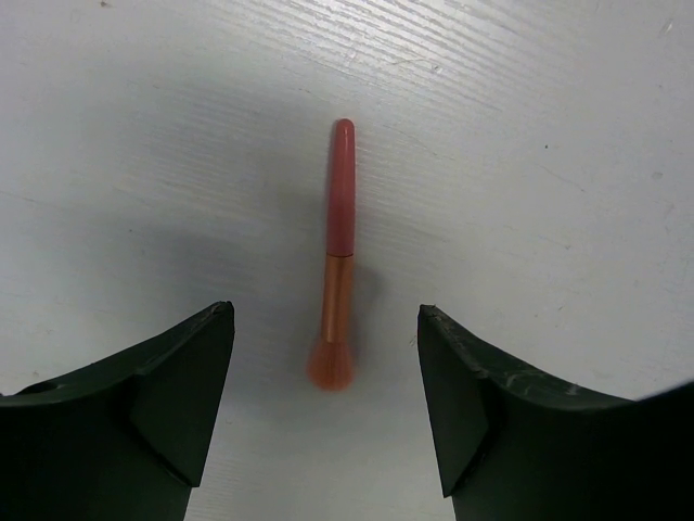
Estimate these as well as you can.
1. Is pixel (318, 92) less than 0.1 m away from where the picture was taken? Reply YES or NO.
NO
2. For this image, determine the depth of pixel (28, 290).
roughly 0.174 m
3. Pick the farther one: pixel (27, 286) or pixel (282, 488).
pixel (282, 488)
